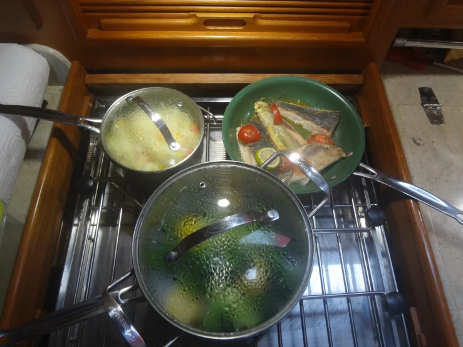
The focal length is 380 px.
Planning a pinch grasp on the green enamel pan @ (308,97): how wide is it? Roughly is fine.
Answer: Approx. 25 centimeters
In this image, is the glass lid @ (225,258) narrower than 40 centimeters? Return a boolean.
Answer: True
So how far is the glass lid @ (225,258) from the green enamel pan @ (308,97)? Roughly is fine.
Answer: Approx. 38 centimeters
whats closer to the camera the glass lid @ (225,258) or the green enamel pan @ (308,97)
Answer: The glass lid
